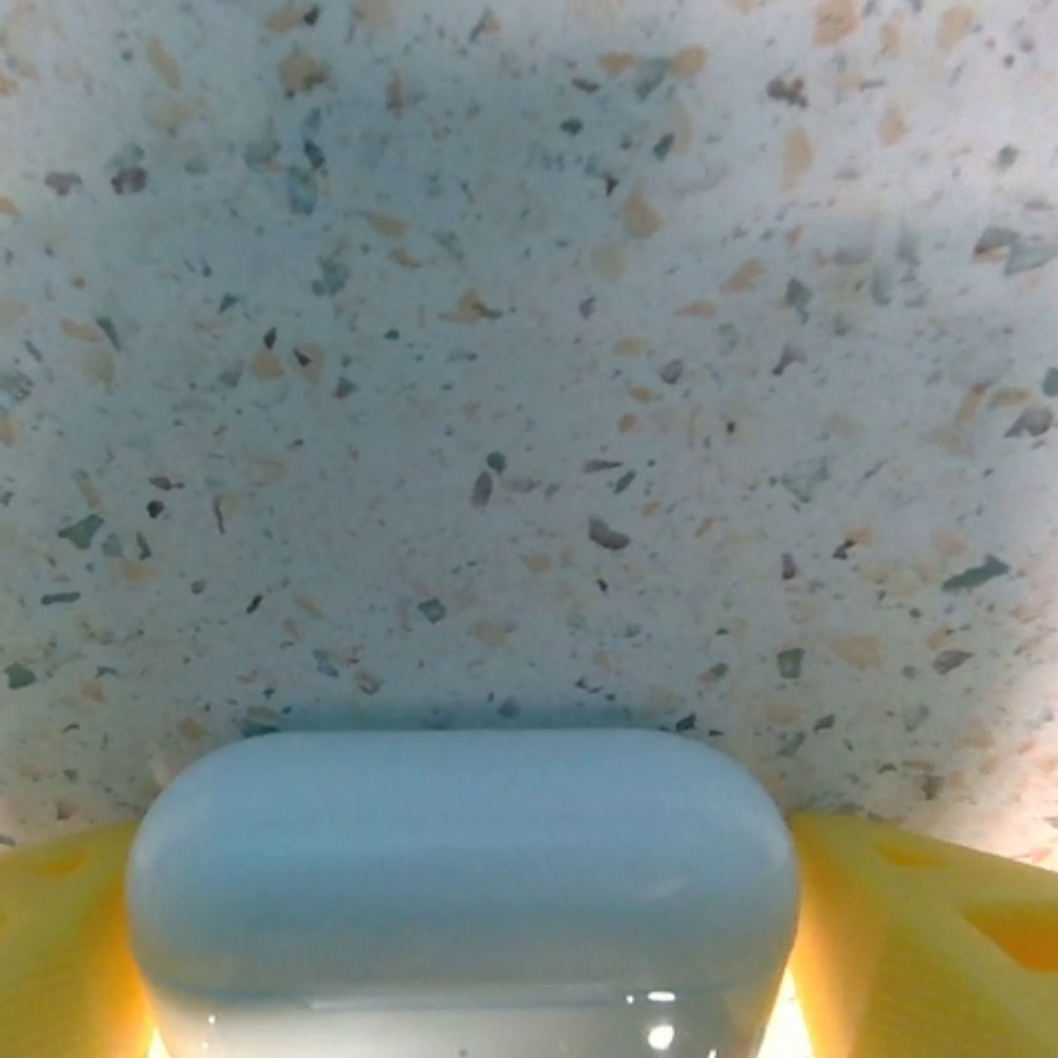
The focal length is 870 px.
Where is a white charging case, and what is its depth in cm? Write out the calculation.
Pixel: (378, 893)
Opposite edges: (128, 893), (796, 893)
Span in the image = 796 − 128 = 668 px
True span ≈ 5.7 cm
Distance = focal length × true span / span in the image = 870 × 5.7 / 668 = 7.4 cm
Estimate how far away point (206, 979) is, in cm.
7.0
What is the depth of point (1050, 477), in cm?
7.3
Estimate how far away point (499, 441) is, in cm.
7.1
